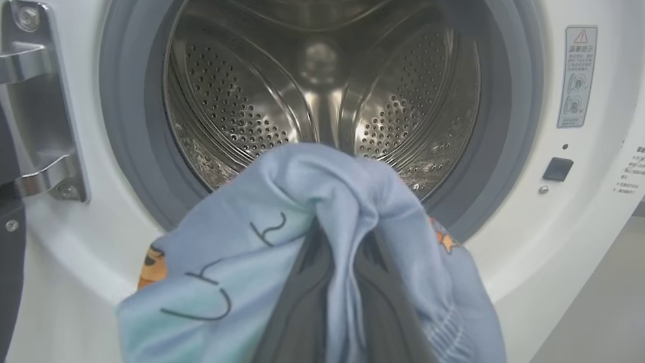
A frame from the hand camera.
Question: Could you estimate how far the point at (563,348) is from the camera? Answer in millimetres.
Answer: around 645 mm

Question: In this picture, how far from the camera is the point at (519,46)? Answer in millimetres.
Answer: around 208 mm

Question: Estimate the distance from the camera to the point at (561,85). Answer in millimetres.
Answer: around 227 mm

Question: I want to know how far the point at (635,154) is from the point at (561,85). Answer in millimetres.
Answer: around 96 mm

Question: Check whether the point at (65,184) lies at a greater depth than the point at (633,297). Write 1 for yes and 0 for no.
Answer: 0

